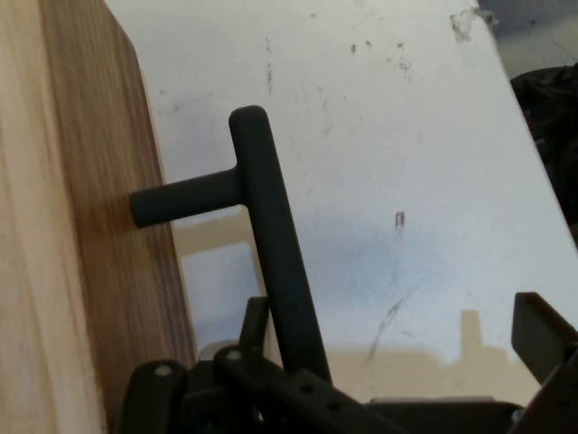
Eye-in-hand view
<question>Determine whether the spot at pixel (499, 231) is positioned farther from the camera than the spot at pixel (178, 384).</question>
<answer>yep</answer>
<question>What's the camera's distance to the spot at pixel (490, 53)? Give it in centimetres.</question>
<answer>approximately 26.8 centimetres</answer>
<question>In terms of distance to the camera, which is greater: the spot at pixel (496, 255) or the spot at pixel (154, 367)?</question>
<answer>the spot at pixel (496, 255)</answer>
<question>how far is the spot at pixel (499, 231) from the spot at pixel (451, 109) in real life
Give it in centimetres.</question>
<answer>approximately 6.2 centimetres</answer>
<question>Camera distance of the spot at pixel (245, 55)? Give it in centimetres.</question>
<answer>approximately 28.0 centimetres</answer>
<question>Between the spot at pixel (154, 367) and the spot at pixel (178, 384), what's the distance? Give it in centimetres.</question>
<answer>approximately 0.9 centimetres</answer>
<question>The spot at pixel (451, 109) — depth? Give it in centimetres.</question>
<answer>approximately 26.4 centimetres</answer>
